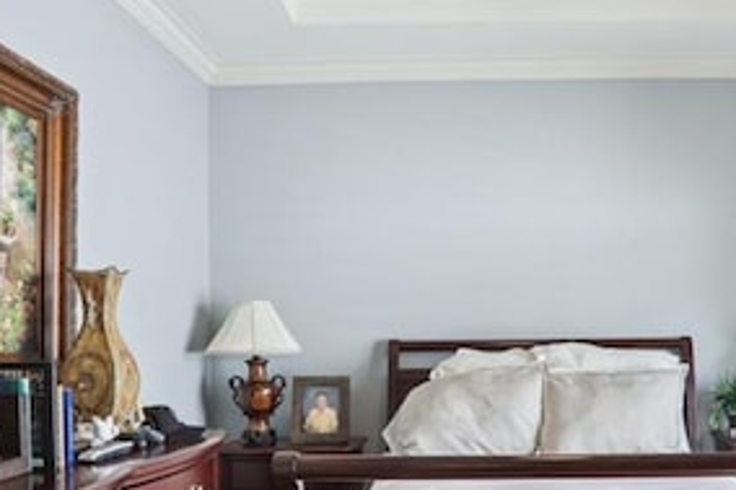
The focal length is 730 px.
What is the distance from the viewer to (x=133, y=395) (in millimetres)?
2601

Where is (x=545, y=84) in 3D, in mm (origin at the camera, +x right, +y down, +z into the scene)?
(1026, -892, 4156)

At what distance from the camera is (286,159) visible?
172 inches

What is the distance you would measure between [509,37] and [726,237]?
1636 mm

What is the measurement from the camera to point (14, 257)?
2598 millimetres

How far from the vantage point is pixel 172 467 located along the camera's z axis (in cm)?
235

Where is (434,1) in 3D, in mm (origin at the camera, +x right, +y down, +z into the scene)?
(351, -1164, 3708)

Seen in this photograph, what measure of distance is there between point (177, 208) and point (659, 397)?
2.57m

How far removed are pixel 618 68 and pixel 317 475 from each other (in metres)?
3.17

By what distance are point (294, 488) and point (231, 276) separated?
103 inches

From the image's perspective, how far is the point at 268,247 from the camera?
14.2 ft

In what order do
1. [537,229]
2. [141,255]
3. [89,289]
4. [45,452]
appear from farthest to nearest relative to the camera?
[537,229] → [141,255] → [89,289] → [45,452]

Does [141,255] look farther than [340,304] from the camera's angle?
No

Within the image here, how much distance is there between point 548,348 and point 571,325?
0.31 metres

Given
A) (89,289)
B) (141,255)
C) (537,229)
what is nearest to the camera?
(89,289)

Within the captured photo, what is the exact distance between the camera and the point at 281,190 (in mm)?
4352

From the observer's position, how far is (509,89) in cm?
419

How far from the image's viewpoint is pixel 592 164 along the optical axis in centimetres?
408

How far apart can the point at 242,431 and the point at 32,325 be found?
1.69 m

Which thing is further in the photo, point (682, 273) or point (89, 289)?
point (682, 273)

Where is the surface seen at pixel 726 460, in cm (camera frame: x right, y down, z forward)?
(86, 51, 159)

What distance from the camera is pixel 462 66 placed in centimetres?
420

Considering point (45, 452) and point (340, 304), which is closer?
point (45, 452)
